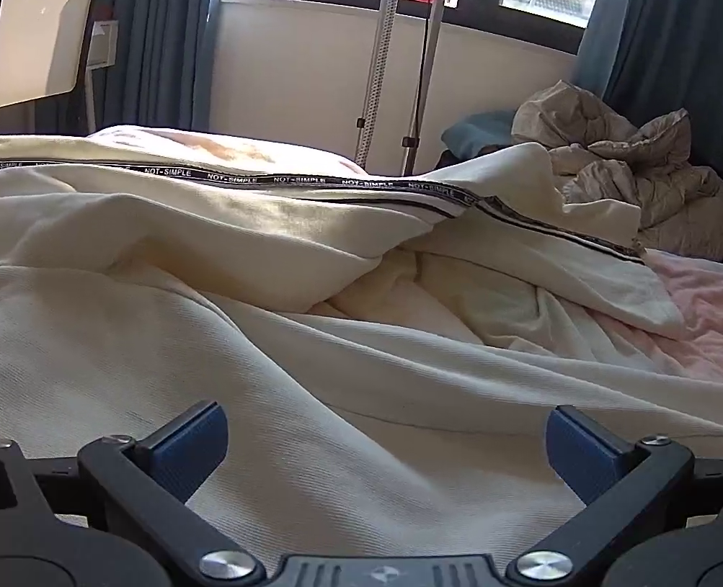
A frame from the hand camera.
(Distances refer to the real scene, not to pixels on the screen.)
### Tell me the distance between point x=215, y=294 and point x=351, y=22.
4.9 ft.

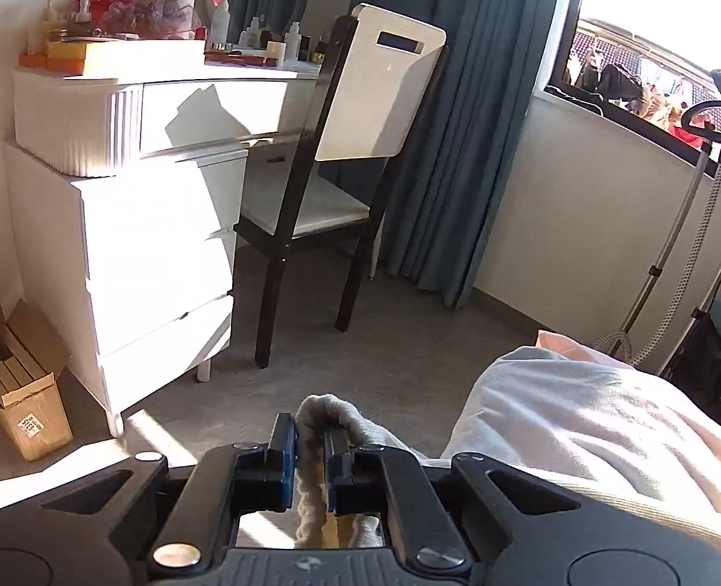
### Tell me the distance between point x=196, y=331 and point x=48, y=253.
1.2 ft.

